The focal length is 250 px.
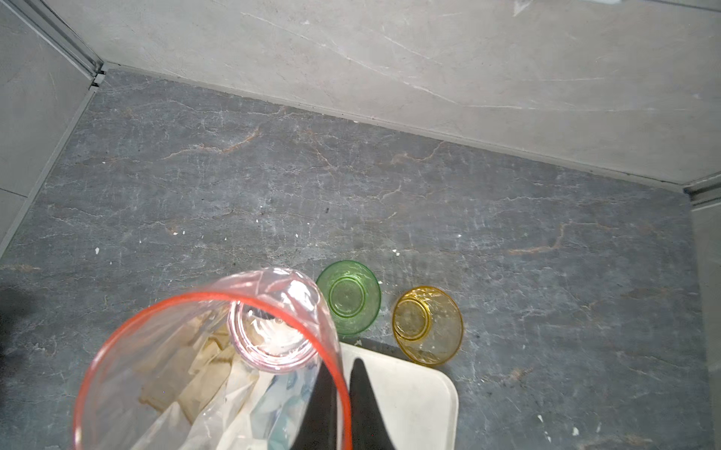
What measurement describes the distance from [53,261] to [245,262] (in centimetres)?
31.6

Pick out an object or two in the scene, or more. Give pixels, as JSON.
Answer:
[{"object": "short green see-through tumbler", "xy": [348, 299]}, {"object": "pink see-through tapered tumbler", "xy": [203, 362]}, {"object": "short amber see-through tumbler", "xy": [427, 325]}]

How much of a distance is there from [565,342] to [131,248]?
695 mm

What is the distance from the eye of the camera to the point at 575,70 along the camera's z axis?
0.32 meters

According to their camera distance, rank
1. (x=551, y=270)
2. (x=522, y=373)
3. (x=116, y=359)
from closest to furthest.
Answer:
1. (x=116, y=359)
2. (x=522, y=373)
3. (x=551, y=270)

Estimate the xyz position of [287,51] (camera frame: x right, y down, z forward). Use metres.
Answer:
(-0.095, -0.258, 0.401)

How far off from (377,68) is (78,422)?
44.0 cm

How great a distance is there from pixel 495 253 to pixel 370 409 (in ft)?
1.36

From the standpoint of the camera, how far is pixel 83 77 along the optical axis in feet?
1.73

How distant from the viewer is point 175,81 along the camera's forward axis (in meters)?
0.49

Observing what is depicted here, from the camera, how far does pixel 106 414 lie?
8.6cm

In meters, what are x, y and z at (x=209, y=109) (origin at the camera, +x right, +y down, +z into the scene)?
(-0.260, -0.205, 0.477)

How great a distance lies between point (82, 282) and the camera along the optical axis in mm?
403

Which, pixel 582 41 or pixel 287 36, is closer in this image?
pixel 582 41

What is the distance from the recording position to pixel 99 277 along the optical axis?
405 mm

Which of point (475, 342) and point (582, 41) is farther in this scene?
point (475, 342)

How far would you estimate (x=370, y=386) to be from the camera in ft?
0.25

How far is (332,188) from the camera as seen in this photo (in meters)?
0.44
